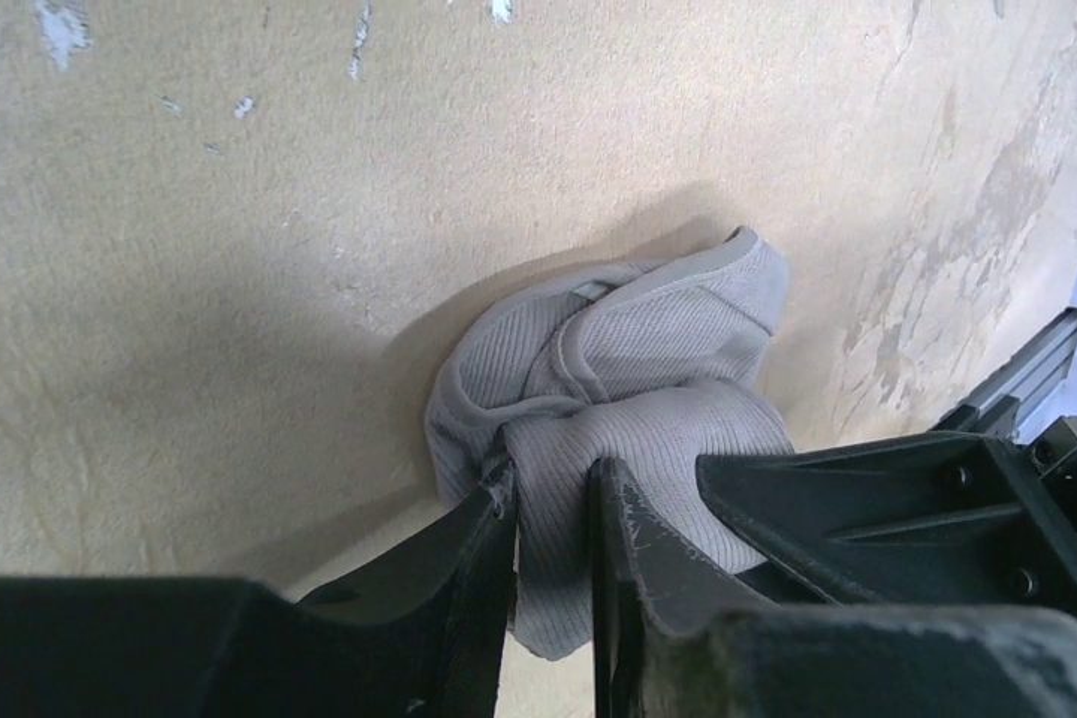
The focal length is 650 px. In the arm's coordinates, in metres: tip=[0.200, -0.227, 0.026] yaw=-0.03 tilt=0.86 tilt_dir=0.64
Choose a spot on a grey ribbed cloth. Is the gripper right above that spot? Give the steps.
Grey ribbed cloth: at (602, 367)
Spot straight below the gripper: (566, 473)
Error right in the picture ≈ 0.019 m
Error up in the picture ≈ 0.019 m
Picture right, in the arm's axes = (cos(yaw), sin(yaw)) = (cos(-0.03), sin(-0.03)) = (1.000, -0.030)
Picture up, in the arm's axes = (-sin(yaw), cos(yaw)) = (0.030, 1.000)
Move = error right * picture right + error up * picture up = 0.019 * (1.000, -0.030) + 0.019 * (0.030, 1.000) = (0.020, 0.018) m
New position = tip + move = (0.200, -0.227) + (0.020, 0.018) = (0.220, -0.209) m
Length of the move = sqrt(0.020^2 + 0.018^2) = 0.027 m
Lined up (within 0.02 m)? 0.027 >= 0.02, so no
